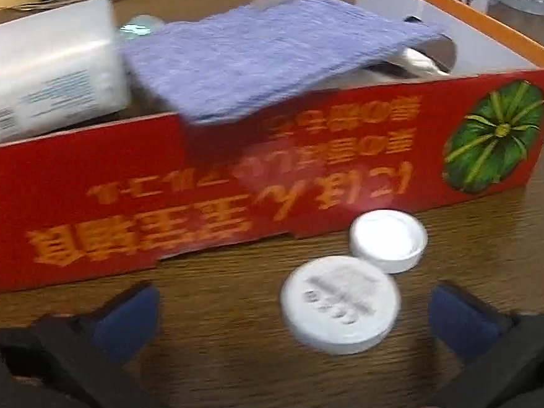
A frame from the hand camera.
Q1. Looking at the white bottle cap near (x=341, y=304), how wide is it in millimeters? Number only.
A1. 41

